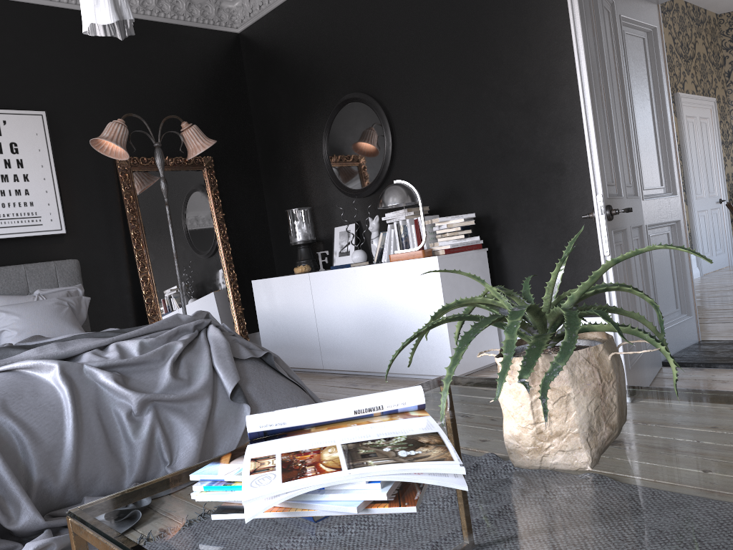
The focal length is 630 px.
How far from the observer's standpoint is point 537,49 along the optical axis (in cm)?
429

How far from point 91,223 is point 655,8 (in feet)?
15.8

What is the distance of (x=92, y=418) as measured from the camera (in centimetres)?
289

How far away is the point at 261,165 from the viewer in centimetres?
687

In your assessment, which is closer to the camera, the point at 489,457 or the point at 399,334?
the point at 489,457

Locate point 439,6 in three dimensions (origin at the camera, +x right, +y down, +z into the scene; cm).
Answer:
(55, -215, 484)

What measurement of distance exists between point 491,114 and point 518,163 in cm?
43

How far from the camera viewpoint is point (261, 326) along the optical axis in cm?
611

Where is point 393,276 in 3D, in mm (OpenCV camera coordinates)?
(198, -80, 4683)

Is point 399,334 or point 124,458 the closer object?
point 124,458

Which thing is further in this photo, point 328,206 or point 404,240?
point 328,206

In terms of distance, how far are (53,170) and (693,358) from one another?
16.9ft

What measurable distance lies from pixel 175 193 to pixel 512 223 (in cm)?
333

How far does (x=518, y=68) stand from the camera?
4.41 meters

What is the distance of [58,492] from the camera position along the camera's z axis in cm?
268

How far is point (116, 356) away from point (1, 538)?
3.07 feet

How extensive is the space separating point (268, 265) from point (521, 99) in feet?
11.3

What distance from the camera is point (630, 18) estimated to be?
404cm

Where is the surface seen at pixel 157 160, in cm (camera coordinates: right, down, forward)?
(-178, -109, 541)

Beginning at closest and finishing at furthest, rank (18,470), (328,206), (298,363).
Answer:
(18,470)
(298,363)
(328,206)

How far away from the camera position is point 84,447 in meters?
2.80

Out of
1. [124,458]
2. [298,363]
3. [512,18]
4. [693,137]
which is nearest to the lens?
[124,458]

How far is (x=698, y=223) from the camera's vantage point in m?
8.89
